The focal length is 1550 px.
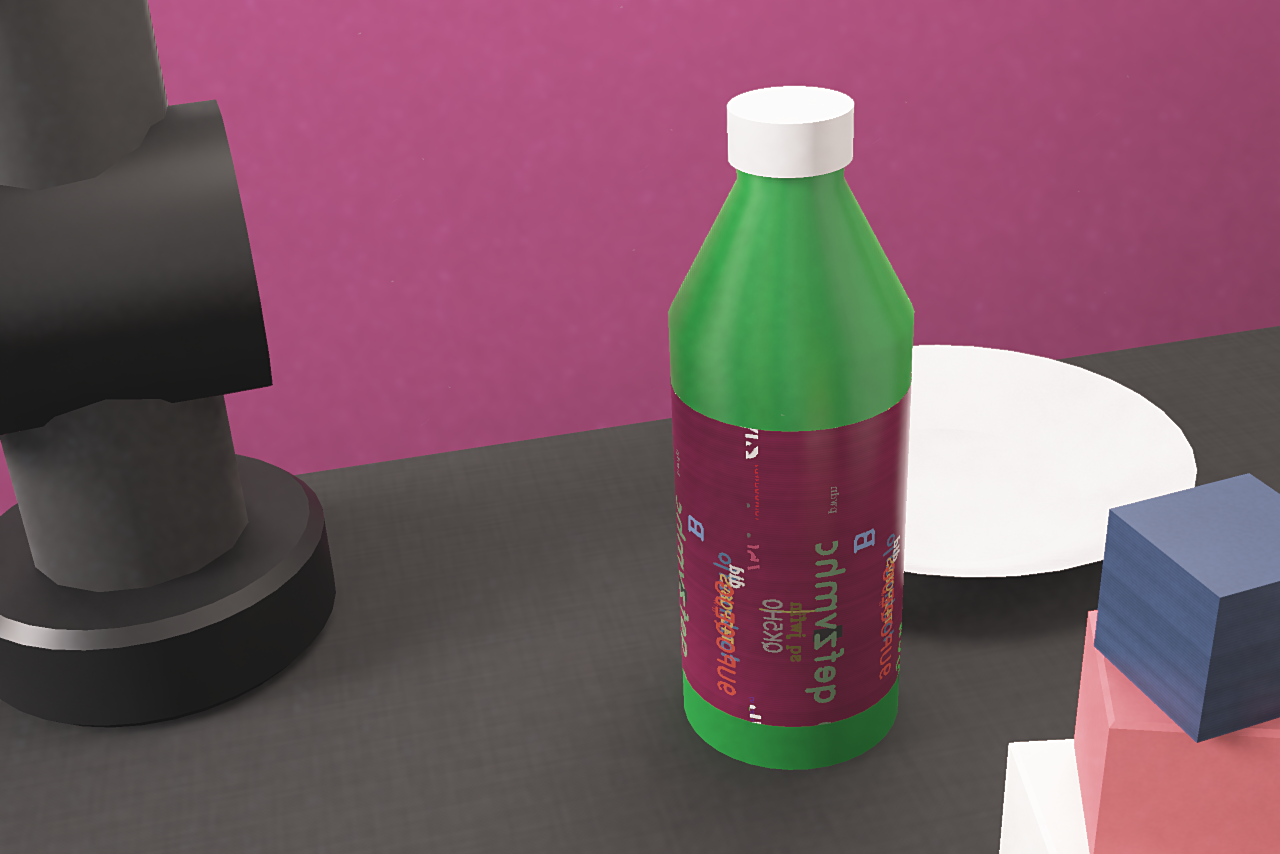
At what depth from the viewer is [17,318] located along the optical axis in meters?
0.40

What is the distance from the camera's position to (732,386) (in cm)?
37.5

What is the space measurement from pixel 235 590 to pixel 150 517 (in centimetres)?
3.2

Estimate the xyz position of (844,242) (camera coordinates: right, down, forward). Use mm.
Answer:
(49, -44, 370)

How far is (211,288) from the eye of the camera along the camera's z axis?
41.5cm

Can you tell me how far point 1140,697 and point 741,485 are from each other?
14.6cm

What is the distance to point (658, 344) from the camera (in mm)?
832

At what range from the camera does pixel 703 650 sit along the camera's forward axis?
0.42m

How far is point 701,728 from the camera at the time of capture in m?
0.44

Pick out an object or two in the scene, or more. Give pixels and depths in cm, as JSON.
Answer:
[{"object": "block", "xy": [1197, 603], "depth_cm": 23.9}]

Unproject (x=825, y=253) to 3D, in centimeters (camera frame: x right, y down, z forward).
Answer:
(4.4, -4.1, 36.8)

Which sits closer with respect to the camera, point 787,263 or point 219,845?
point 787,263

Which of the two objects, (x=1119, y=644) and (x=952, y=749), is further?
(x=952, y=749)

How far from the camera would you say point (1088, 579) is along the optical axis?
0.50 m

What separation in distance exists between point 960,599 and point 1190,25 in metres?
0.46

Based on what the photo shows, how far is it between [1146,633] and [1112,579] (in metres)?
0.01

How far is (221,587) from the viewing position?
0.46 m

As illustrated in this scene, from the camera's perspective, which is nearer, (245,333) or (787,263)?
(787,263)
